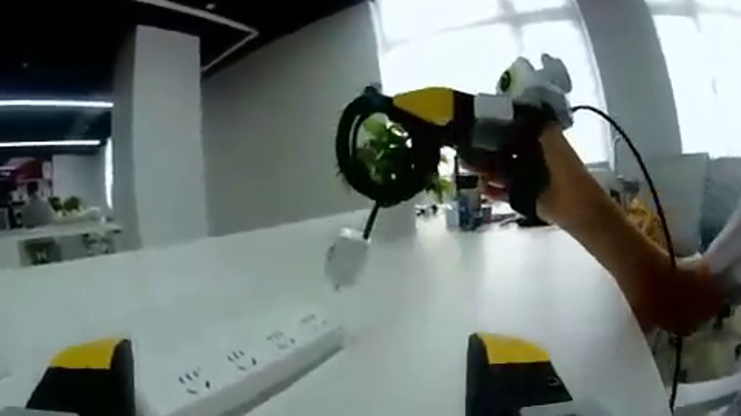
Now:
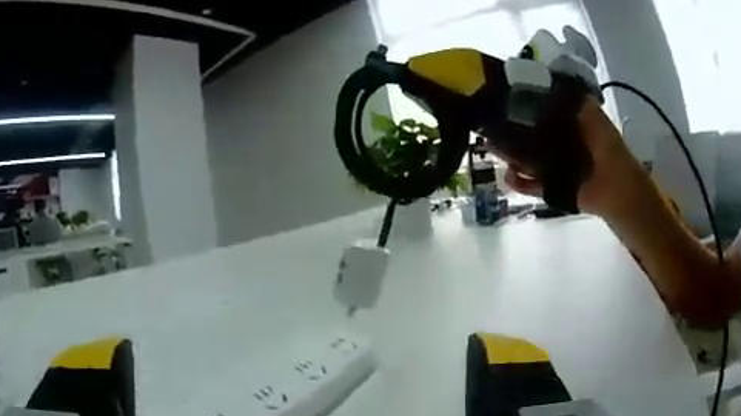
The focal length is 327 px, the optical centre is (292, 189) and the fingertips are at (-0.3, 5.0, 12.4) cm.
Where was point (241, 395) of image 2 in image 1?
[215, 354]
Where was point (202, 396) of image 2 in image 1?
[180, 356]
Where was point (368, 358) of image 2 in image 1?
[337, 334]
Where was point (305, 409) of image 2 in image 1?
[275, 372]
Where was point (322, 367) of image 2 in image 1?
[291, 338]
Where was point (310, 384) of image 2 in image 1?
[279, 351]
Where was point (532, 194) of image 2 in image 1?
[502, 202]
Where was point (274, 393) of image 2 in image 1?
[245, 356]
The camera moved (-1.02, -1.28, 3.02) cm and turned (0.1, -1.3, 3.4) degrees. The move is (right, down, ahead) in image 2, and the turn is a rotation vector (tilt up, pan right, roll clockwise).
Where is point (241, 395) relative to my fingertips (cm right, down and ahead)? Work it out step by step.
In image 1: (215, 354)
Lens distortion: too large to triangulate
Depth ≈ 20.2 cm
Right of the camera ≈ -3.7 cm
Down from the camera ≈ 14.9 cm
From the fingertips = (right, down, depth) − fingertips = (-3.7, 14.9, 20.2) − (-0.3, 5.0, 12.4) = (-3.4, 9.9, 7.8) cm
Between the fingers? no
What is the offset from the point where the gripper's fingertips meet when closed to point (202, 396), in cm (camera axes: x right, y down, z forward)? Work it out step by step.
In image 1: (180, 356)
Lens distortion: too large to triangulate
Depth ≈ 20.1 cm
Right of the camera ≈ -6.6 cm
Down from the camera ≈ 15.4 cm
From the fingertips = (right, down, depth) − fingertips = (-6.6, 15.4, 20.1) − (-0.3, 5.0, 12.4) = (-6.3, 10.4, 7.7) cm
Between the fingers? no
